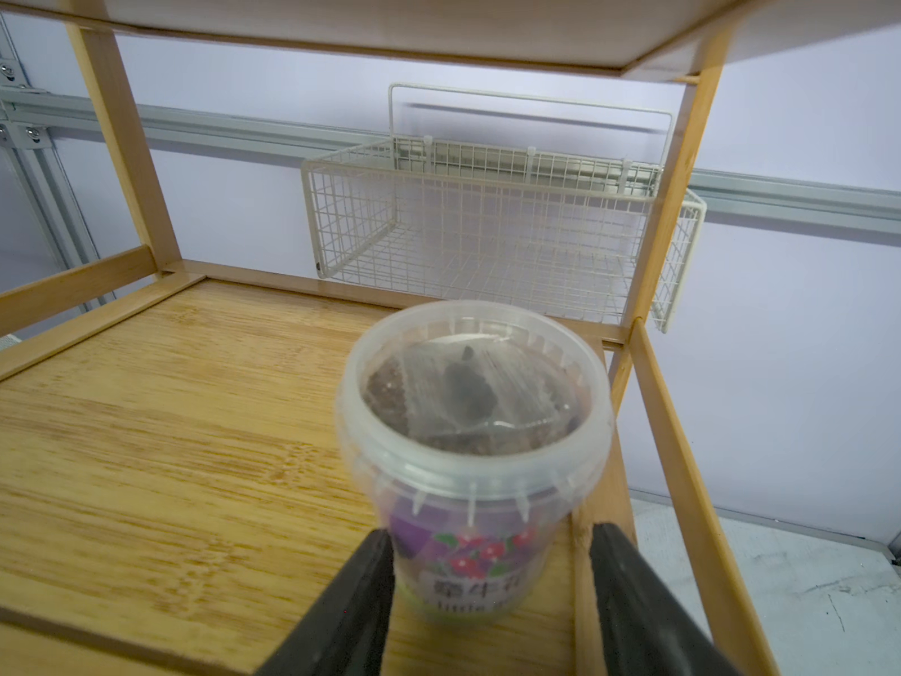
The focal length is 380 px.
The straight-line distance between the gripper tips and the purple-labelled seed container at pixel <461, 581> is 0.010 metres.
